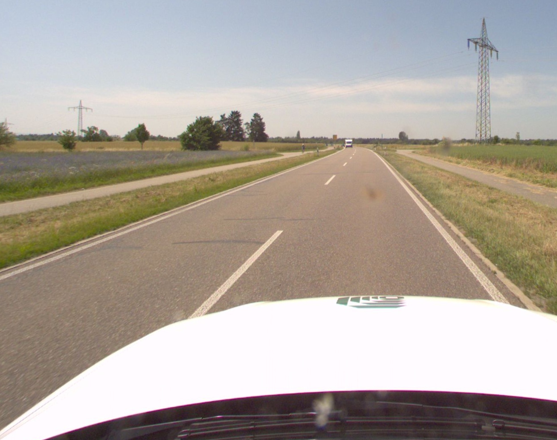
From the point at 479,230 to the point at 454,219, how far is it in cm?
112

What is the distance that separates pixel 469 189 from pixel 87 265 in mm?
9540

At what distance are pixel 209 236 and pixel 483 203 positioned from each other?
576cm

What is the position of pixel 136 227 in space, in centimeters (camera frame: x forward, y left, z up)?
(871, 256, -7)

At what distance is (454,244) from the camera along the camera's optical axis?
5819 millimetres

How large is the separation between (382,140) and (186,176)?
5370 centimetres

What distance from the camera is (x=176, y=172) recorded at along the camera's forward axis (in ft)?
84.8

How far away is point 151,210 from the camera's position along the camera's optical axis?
10.3 meters

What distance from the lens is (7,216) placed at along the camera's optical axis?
10.9 metres

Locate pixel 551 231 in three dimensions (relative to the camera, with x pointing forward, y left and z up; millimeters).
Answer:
(5883, -4238, -243)

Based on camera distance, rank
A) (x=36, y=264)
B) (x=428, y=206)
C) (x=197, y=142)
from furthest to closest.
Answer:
(x=197, y=142)
(x=428, y=206)
(x=36, y=264)

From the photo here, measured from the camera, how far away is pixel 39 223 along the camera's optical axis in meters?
9.78

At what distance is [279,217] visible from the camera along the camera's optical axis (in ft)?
28.6

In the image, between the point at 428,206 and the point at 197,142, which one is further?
the point at 197,142

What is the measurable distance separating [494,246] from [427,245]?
0.95 metres

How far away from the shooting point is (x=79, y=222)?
28.9 feet

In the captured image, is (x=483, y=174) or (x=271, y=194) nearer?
(x=271, y=194)

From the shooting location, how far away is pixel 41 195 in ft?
52.7

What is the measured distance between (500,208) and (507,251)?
2990mm

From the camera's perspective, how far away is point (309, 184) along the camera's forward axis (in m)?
15.2

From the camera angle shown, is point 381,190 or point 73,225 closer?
point 73,225

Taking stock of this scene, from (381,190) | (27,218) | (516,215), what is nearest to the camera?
(516,215)

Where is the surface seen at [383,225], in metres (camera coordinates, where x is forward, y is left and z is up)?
(7.38, -1.91, -0.12)
